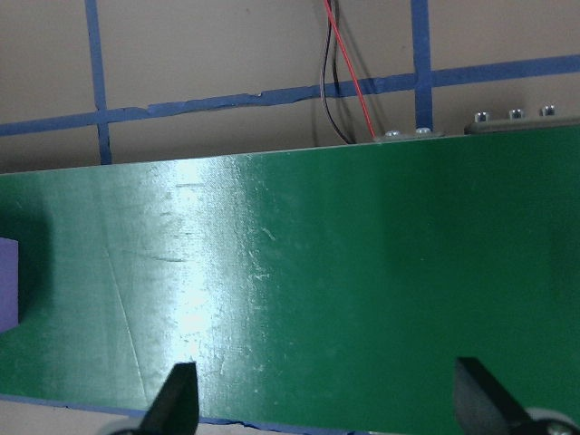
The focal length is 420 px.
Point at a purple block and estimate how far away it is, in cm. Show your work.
Pixel: (9, 246)
Edges: (9, 239), (9, 328)
Apparent size = 328 - 239 = 89 px
Actual size ≈ 5.9 cm
Depth = focal length × actual size / apparent size = 420 × 5.9 / 89 = 27.8 cm
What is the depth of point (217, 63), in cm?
29.4
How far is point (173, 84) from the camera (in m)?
0.305
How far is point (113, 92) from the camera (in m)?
0.318
